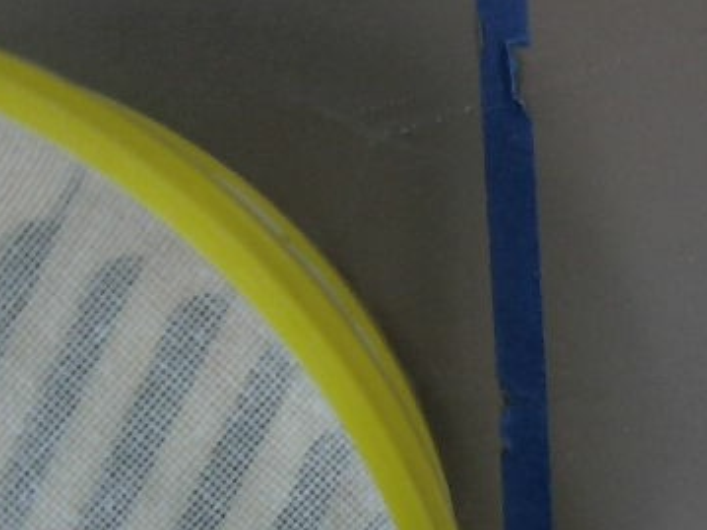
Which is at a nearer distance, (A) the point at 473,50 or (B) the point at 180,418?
(B) the point at 180,418

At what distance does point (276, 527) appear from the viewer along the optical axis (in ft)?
0.498

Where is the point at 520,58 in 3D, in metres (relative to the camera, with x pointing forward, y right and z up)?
(0.182, 0.033, 0.040)

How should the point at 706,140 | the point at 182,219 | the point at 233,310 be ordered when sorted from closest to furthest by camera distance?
1. the point at 182,219
2. the point at 233,310
3. the point at 706,140

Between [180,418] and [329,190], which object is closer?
[180,418]

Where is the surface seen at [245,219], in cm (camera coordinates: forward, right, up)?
(12.4, -1.4, 0.6)

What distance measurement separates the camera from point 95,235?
0.498ft

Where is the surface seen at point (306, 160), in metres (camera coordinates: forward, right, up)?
(0.186, -0.009, 0.021)

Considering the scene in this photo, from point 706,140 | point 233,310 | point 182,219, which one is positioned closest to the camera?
point 182,219

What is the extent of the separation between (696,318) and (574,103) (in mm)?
49

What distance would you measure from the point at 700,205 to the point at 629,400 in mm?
41

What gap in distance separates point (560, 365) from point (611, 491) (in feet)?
0.093

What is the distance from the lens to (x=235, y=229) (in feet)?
0.397

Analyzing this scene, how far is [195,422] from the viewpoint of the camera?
154mm

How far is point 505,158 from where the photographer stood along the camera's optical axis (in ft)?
0.600

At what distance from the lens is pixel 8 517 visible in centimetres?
15.8

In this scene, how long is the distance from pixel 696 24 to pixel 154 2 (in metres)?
0.106

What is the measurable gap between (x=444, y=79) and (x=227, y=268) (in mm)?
80

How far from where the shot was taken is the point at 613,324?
182 mm

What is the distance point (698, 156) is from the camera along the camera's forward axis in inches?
7.09

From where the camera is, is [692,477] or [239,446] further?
[692,477]

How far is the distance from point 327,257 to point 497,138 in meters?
0.041

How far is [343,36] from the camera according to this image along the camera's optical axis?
18.5 cm
